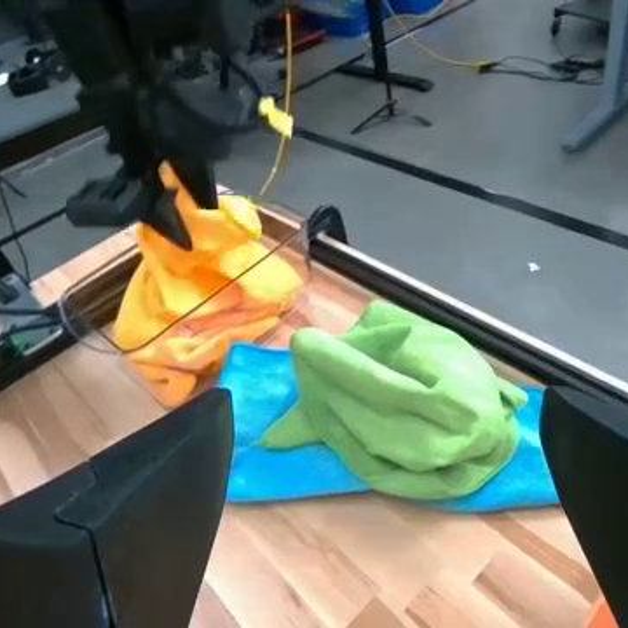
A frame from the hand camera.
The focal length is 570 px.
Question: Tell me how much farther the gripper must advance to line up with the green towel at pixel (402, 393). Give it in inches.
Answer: 11.2 in

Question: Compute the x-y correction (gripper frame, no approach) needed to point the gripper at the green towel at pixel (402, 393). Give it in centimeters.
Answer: Right by 3.3 cm, down by 14.8 cm

